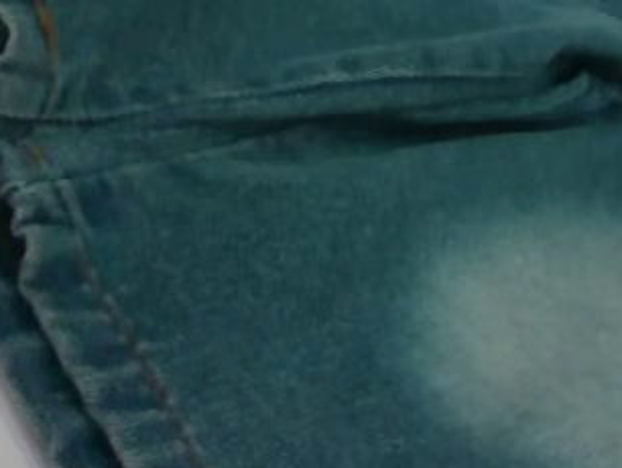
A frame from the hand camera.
What's the 3D distance the spot at pixel (480, 448) to the spot at pixel (259, 316), in inches? Number only.
2.2
What depth would a depth sensor at the camera report for the spot at pixel (25, 45), in inches? Number only.
10.1
Estimate the camera's range to the spot at pixel (421, 161). Answer in inches. Number only.
13.0
Straight-line distance, the spot at pixel (61, 289) to the spot at pixel (421, 161), in inches? Number only.
4.7
What distance separates the spot at pixel (480, 448) from the camera, in inches? Number only.
10.7
Straight-line distance, the spot at pixel (25, 45) to the spot at pixel (169, 416), in inches? Number only.
3.3
